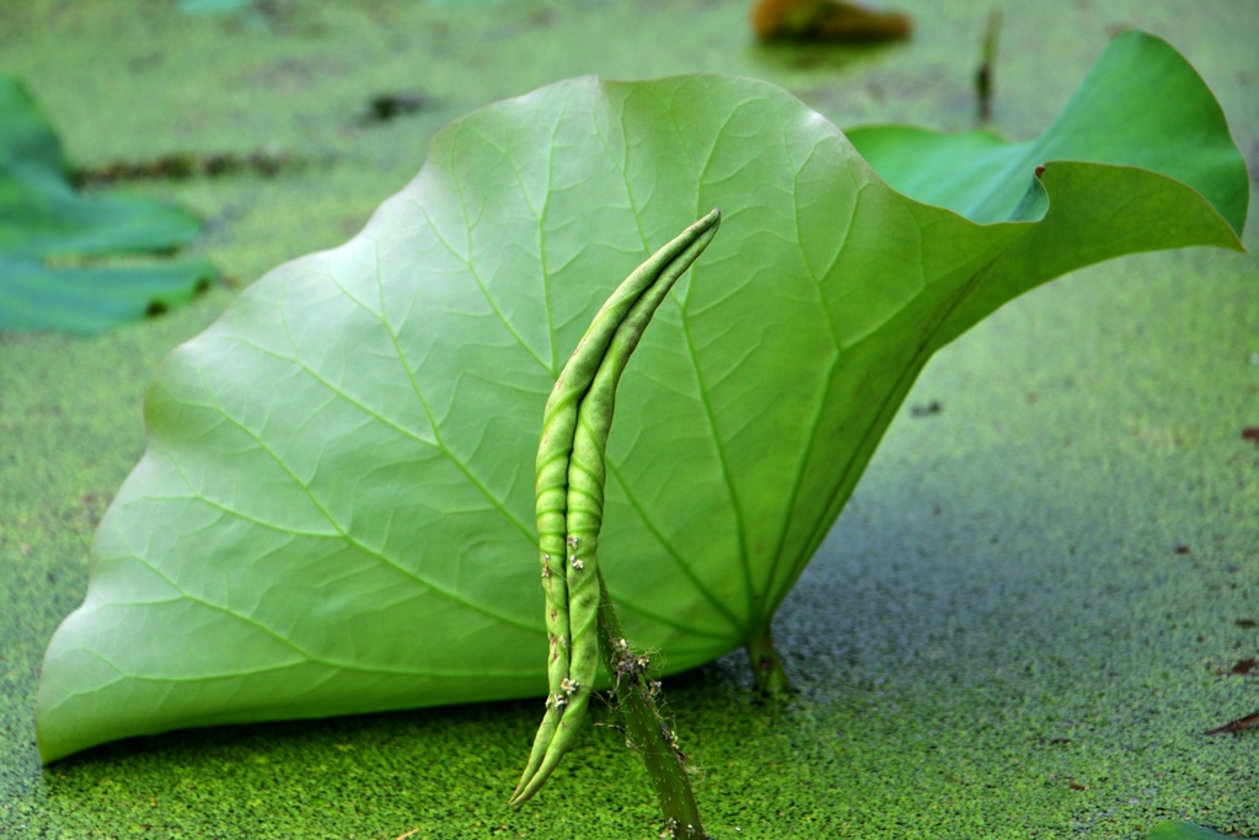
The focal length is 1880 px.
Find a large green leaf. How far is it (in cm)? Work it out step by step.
Location: (470, 333)
Opposite edges: (47, 661), (1210, 96)
Apparent size = sqrt((1210 - 47)**2 + (661 - 96)**2) = 1293 px
Actual size ~ 50.0 cm
Depth = focal length * actual size / apparent size = 1880 * 50.0 / 1293 = 72.7 cm
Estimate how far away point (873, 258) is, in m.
0.697
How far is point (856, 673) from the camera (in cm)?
79.8
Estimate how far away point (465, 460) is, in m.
0.718
